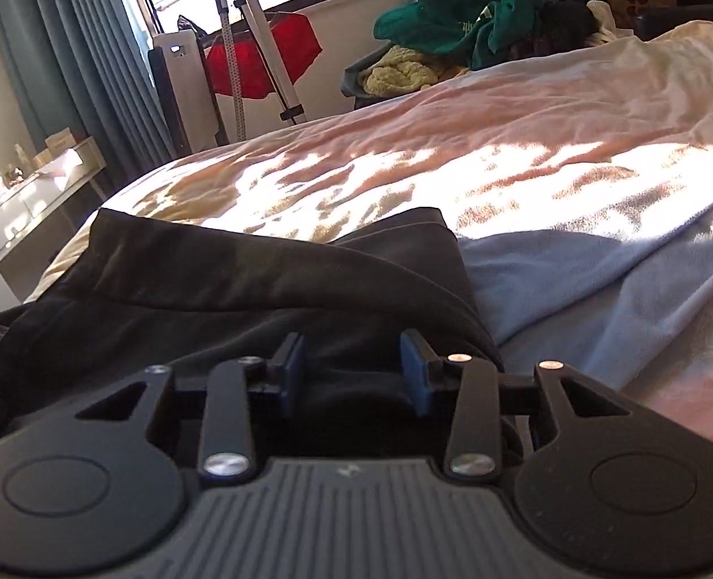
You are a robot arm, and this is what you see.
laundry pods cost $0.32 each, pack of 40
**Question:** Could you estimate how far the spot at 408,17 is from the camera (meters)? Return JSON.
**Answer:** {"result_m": 1.214}

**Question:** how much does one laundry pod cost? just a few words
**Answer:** $0.32 each

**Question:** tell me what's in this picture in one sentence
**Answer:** a black gripper is in front of a dark piece of clothing lying on a bed with a colorful cover, with curtains and a pile of clothes in the background.

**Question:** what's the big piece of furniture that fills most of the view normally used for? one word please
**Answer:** sleeping

